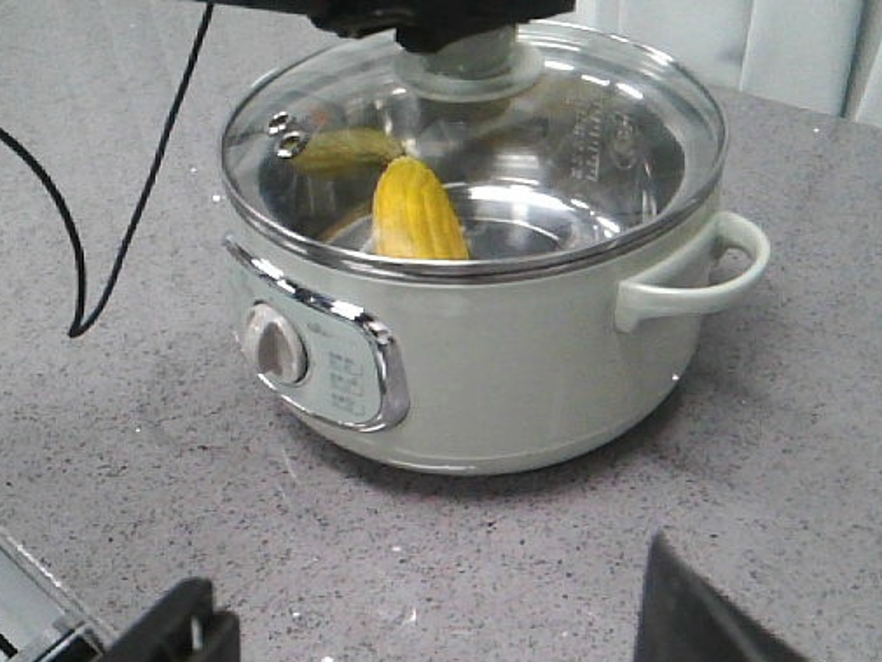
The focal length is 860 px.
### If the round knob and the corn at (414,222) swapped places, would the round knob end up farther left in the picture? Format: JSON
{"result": "no"}

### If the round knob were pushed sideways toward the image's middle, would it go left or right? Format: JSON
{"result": "right"}

